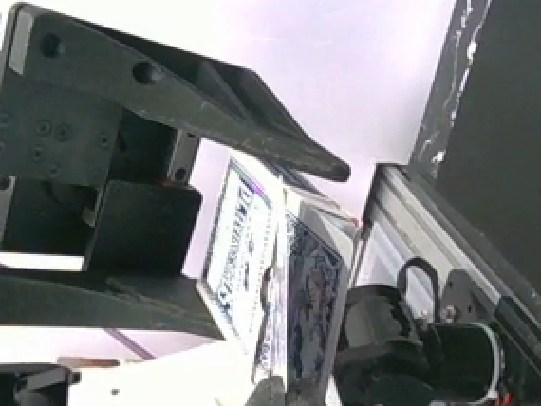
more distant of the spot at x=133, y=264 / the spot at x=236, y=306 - The spot at x=133, y=264
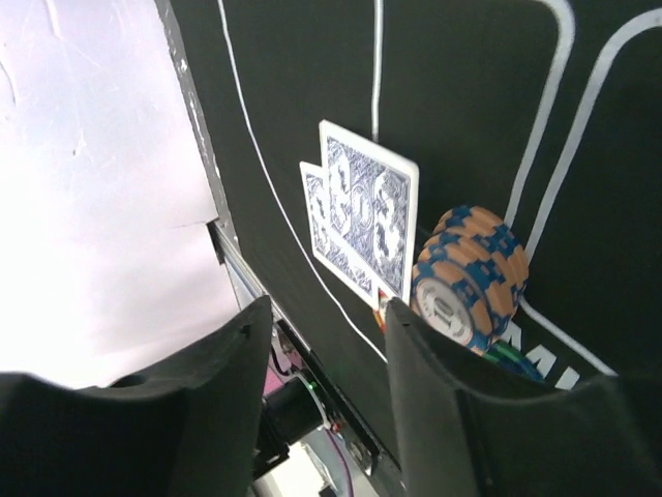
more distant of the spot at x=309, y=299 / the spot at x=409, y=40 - The spot at x=309, y=299
